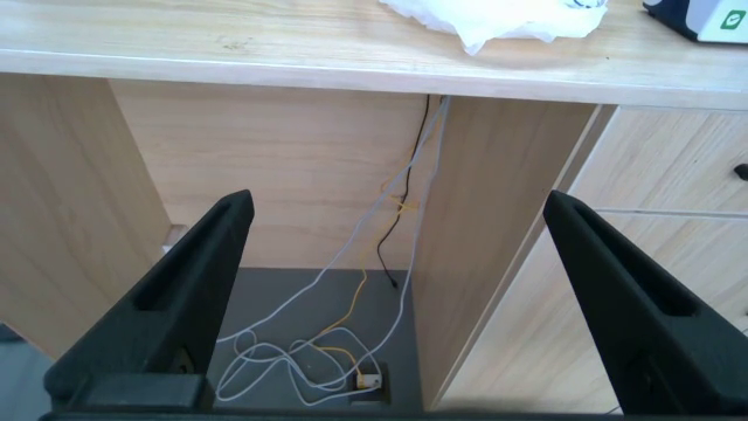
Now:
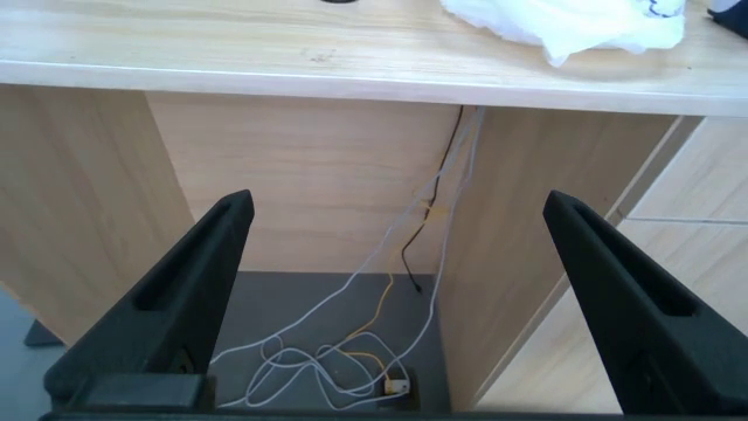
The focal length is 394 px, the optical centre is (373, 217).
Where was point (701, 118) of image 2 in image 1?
[615, 107]
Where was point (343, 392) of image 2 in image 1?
[314, 386]
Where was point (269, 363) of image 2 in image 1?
[241, 357]
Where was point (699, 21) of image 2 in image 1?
[634, 14]
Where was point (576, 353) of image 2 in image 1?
[530, 348]
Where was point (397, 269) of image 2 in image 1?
[372, 265]
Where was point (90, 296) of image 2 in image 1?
[47, 287]
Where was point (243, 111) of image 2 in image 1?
[210, 105]
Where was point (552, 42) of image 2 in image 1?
[463, 31]
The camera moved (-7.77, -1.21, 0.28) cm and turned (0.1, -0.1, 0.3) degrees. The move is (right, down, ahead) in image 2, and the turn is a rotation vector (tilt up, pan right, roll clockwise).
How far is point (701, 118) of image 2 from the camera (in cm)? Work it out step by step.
In image 1: (615, 107)
Lens distortion: small
Without the rotation = (615, 107) rotated by (-0.1, 0.1, -0.3) degrees = (615, 106)
Shift in x = 615 - 701 = -86 px
Pixels from centre = 615 - 373 = 242 px
Depth = (focal length · move right - pixels from centre · move ahead) / shift = (394 · (-7.77) - 242 · 0.28) / (-86) = (-3061.38 - 67.76) / (-86) = -3129.14 / (-86) = 36.4 cm
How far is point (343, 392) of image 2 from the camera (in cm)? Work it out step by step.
In image 1: (314, 386)
Lens distortion: small
Without the rotation = (314, 386) rotated by (-0.1, 0.1, -0.3) degrees = (316, 387)
Shift in x = 316 - 343 = -27 px
Pixels from centre = 316 - 373 = -57 px
Depth = (focal length · move right - pixels from centre · move ahead) / shift = (394 · (-7.77) - (-57) · 0.28) / (-27) = (-3061.38 - (-15.96)) / (-27) = -3045.42 / (-27) = 112.8 cm
